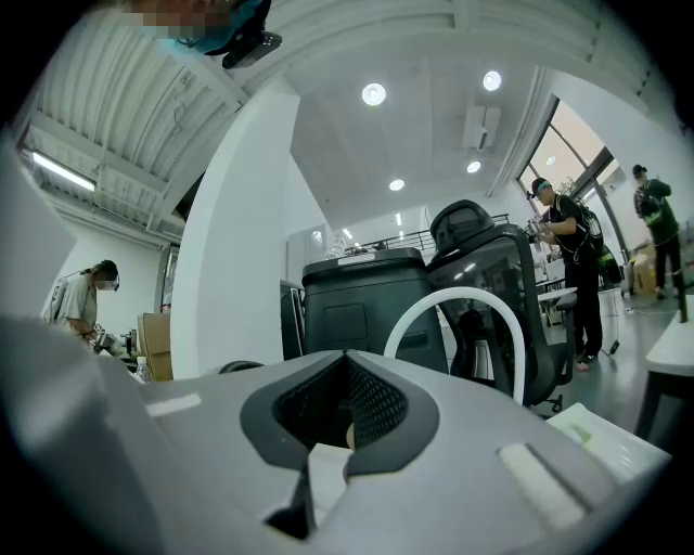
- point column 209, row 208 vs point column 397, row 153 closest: Point column 209, row 208.
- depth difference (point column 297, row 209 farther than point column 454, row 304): 189.1 cm.
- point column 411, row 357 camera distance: 49.3 cm.
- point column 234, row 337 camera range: 30.5 cm.
